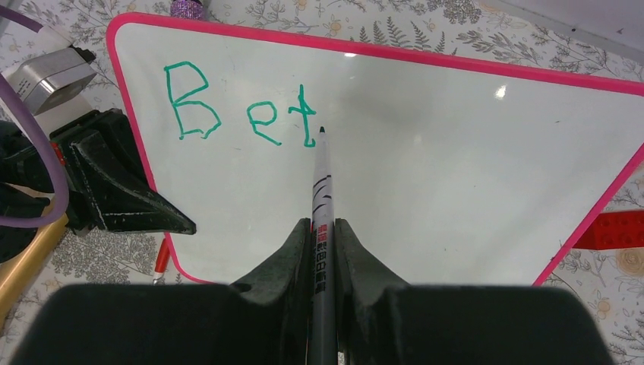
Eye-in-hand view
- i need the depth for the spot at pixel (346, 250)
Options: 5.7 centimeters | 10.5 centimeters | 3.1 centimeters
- 10.5 centimeters
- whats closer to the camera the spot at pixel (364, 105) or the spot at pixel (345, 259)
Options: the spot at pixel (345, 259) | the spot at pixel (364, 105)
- the spot at pixel (345, 259)
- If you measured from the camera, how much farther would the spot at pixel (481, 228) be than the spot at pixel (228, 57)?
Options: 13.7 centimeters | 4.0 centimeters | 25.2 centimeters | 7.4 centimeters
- 4.0 centimeters
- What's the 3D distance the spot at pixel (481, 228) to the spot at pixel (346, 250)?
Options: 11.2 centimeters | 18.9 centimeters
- 18.9 centimeters
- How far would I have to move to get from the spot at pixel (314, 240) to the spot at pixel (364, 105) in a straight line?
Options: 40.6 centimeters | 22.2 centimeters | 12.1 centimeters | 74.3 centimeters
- 12.1 centimeters
